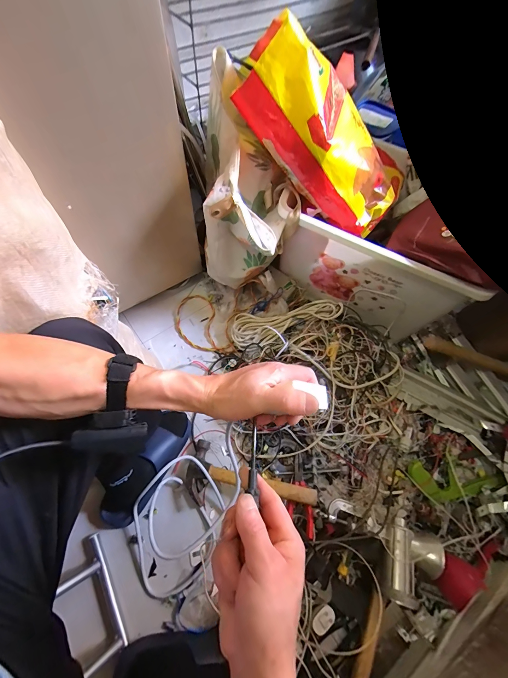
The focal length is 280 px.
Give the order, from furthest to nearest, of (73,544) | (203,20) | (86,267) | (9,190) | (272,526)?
(203,20) > (73,544) > (86,267) > (9,190) > (272,526)

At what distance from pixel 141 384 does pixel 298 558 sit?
8.75 inches

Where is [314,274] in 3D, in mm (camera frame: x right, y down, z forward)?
(164, -176, 773)

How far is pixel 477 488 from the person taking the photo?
665 millimetres

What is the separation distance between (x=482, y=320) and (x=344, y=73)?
37.48 inches

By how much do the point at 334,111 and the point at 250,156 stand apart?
7.42 inches

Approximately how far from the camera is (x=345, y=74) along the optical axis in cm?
98.4

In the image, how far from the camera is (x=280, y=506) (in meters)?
0.281

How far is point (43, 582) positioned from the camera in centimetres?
31.6

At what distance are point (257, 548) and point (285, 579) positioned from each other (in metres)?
0.030

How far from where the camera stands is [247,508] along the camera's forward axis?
264 mm

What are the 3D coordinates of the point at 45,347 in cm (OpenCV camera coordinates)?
(-20.9, 0.9, 27.3)

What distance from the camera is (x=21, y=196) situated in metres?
0.334

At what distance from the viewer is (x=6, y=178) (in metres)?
0.310

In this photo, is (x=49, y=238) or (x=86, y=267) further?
(x=86, y=267)

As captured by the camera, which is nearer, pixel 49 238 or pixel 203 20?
pixel 49 238

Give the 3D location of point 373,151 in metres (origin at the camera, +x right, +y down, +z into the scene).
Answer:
(0.263, -0.412, 0.635)

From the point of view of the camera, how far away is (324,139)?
549 millimetres

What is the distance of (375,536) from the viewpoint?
23.18 inches

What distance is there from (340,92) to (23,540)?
2.970 feet

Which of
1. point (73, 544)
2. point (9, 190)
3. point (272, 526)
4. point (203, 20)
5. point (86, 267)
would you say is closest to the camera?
point (272, 526)

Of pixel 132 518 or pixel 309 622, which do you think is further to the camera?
pixel 132 518

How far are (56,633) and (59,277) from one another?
43.2 cm
